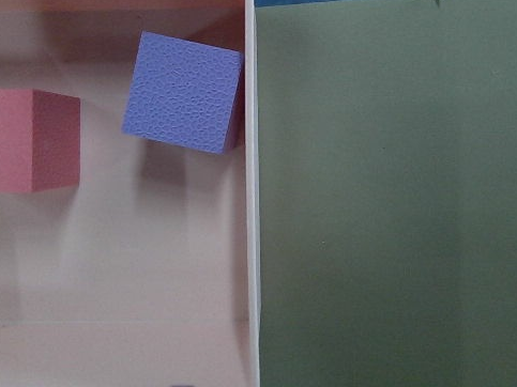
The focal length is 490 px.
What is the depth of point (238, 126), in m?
0.329
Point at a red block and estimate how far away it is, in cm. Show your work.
Location: (18, 135)
Edge pixels: (19, 90), (19, 191)
Apparent span = 191 - 90 = 101 px
True span ~ 5.9 cm
Distance from the camera = focal length * true span / apparent span = 490 * 5.9 / 101 = 28.6 cm
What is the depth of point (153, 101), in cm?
28.9
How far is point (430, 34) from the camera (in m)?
0.349
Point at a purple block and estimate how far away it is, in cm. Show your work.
Location: (185, 92)
Edge pixels: (176, 143), (198, 43)
Apparent span = sqrt((198 - 176)**2 + (143 - 43)**2) = 102 px
True span ~ 6.0 cm
Distance from the camera = focal length * true span / apparent span = 490 * 6.0 / 102 = 28.8 cm
